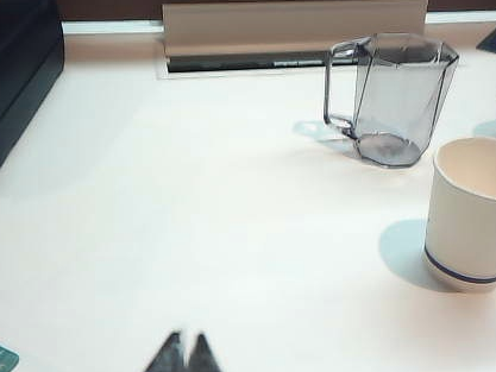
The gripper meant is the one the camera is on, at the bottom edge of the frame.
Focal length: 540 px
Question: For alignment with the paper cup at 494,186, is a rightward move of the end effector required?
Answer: Yes

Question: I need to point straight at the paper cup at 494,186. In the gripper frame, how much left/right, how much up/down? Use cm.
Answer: Right by 18.5 centimeters, down by 13.2 centimeters

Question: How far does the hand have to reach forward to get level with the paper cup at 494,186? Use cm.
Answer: 25.1 centimeters

